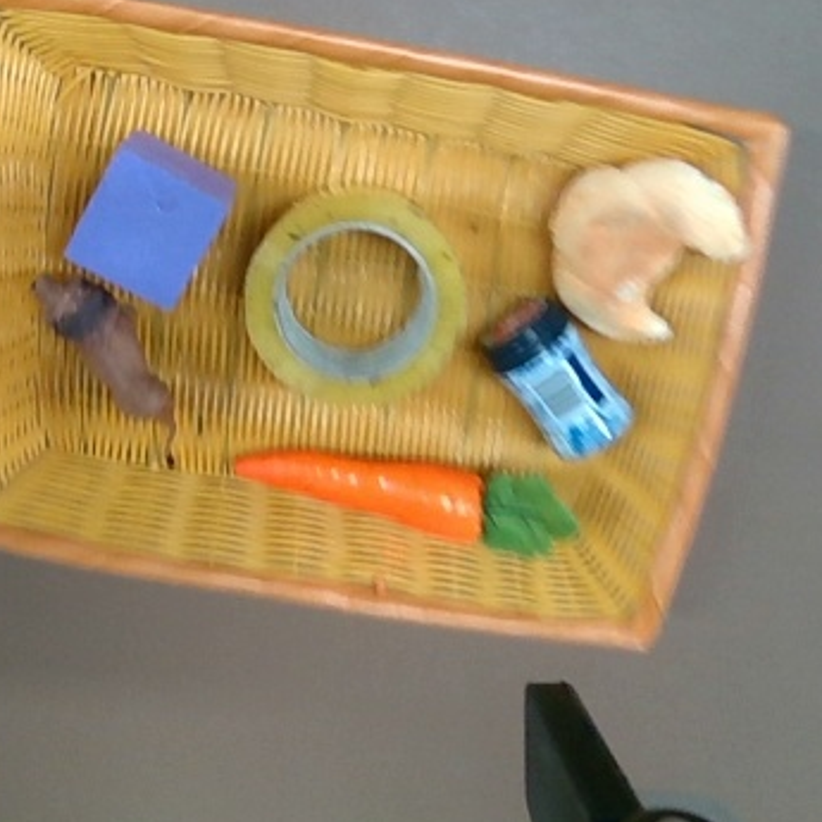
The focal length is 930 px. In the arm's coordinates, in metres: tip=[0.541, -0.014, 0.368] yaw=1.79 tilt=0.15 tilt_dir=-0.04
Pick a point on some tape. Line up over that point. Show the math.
Tape: pixel (384, 372)
Going straight down, the gripper lands at: (316, 298)
Error right in the image ≈ 0.036 m
Error up in the image ≈ -0.032 m
Image right, in the arm's axes = (cos(yaw), sin(yaw)) = (cos(1.79), sin(1.79)) = (-0.217, 0.976)
Image up, in the arm's axes = (-sin(yaw), cos(yaw)) = (-0.976, -0.217)
Move = error right · image right + error up · image up = 0.036 · (-0.217, 0.976) + (-0.032) · (-0.976, -0.217) = (0.023, 0.042) m
New position = tip + move = (0.541, -0.014) + (0.023, 0.042) = (0.564, 0.028) m
Distance to move = √(0.023² + 0.042²) = 0.048 m
Already lined up (within 0.02 m)? 0.048 ≥ 0.02, so no
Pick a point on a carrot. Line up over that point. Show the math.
Carrot: pixel (432, 496)
Going straight down, the gripper lands at: (316, 298)
Error right in the image ≈ 0.064 m
Error up in the image ≈ -0.108 m
Image right, in the arm's axes = (cos(yaw), sin(yaw)) = (cos(1.79), sin(1.79)) = (-0.217, 0.976)
Image up, in the arm's axes = (-sin(yaw), cos(yaw)) = (-0.976, -0.217)
Move = error right · image right + error up · image up = 0.064 · (-0.217, 0.976) + (-0.108) · (-0.976, -0.217) = (0.092, 0.086) m
New position = tip + move = (0.541, -0.014) + (0.092, 0.086) = (0.633, 0.072) m
Distance to move = √(0.092² + 0.086²) = 0.126 m
Already lined up (within 0.02 m)? 0.126 ≥ 0.02, so no
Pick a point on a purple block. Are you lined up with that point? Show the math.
Purple block: pixel (156, 215)
Going straight down, the gripper lands at: (316, 298)
Error right in the image ≈ -0.074 m
Error up in the image ≈ 0.054 m
Image right, in the arm's axes = (cos(yaw), sin(yaw)) = (cos(1.79), sin(1.79)) = (-0.217, 0.976)
Image up, in the arm's axes = (-sin(yaw), cos(yaw)) = (-0.976, -0.217)
Move = error right · image right + error up · image up = -0.074 · (-0.217, 0.976) + 0.054 · (-0.976, -0.217) = (-0.037, -0.084) m
New position = tip + move = (0.541, -0.014) + (-0.037, -0.084) = (0.504, -0.098) m
Distance to move = √((-0.037)² + (-0.084)²) = 0.092 m
Lined up (within 0.02 m)? 0.092 ≥ 0.02, so no
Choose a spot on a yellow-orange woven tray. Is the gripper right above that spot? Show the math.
Yellow-orange woven tray: pixel (60, 72)
Going straight down, the gripper lands at: (316, 298)
Error right in the image ≈ -0.129 m
Error up in the image ≈ 0.123 m
Image right, in the arm's axes = (cos(yaw), sin(yaw)) = (cos(1.79), sin(1.79)) = (-0.217, 0.976)
Image up, in the arm's axes = (-sin(yaw), cos(yaw)) = (-0.976, -0.217)
Move = error right · image right + error up · image up = -0.129 · (-0.217, 0.976) + 0.123 · (-0.976, -0.217) = (-0.092, -0.153) m
New position = tip + move = (0.541, -0.014) + (-0.092, -0.153) = (0.449, -0.167) m
Distance to move = √((-0.092)² + (-0.153)²) = 0.179 m
Lined up (within 0.02 m)? 0.179 ≥ 0.02, so no
